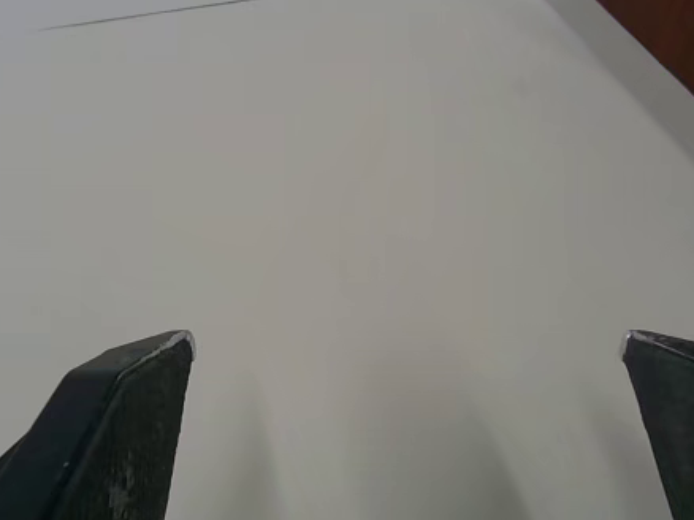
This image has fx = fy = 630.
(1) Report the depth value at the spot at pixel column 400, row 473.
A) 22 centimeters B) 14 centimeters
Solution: B) 14 centimeters
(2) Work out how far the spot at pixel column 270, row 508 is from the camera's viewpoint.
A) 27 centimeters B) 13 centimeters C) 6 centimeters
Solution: B) 13 centimeters
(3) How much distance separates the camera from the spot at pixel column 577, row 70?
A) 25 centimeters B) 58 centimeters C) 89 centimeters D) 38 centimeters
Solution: A) 25 centimeters
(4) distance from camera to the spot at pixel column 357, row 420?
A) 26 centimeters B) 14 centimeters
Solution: B) 14 centimeters
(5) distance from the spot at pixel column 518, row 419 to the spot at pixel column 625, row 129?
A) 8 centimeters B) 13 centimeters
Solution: B) 13 centimeters
